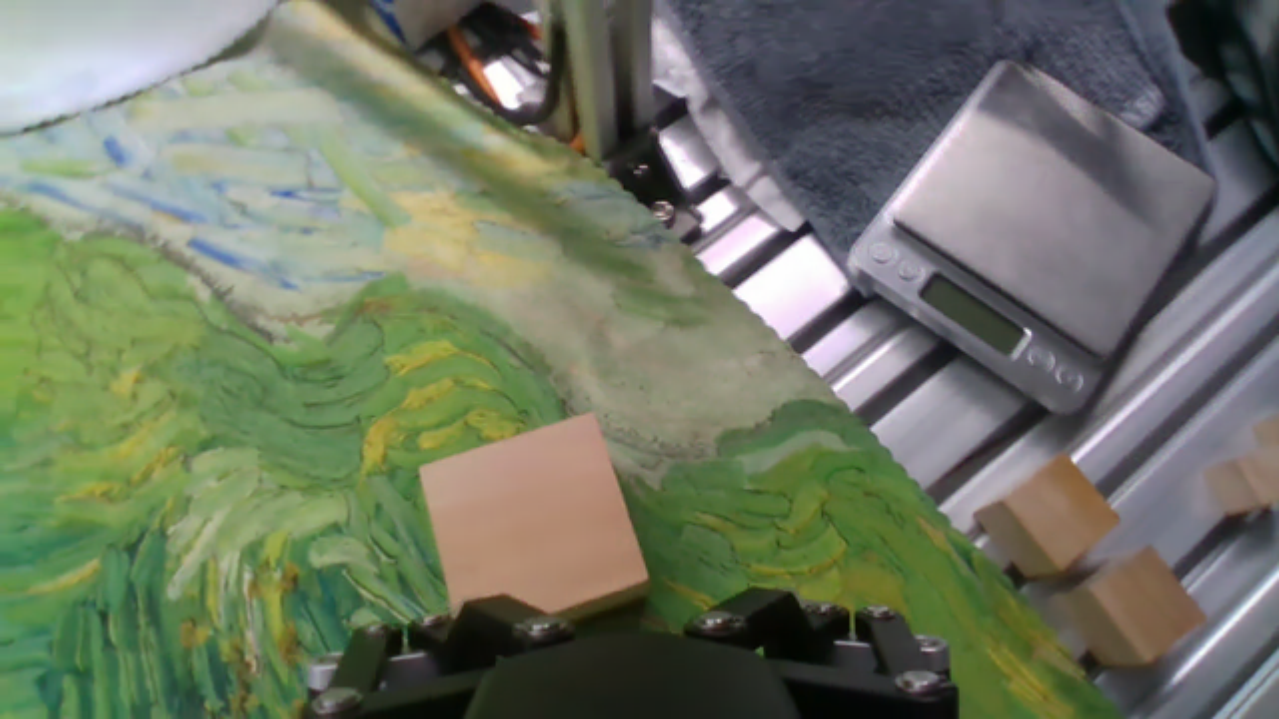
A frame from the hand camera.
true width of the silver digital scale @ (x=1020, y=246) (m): 0.10
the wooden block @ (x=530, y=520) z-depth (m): 0.29
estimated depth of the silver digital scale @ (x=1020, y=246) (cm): 36
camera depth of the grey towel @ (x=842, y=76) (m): 0.39
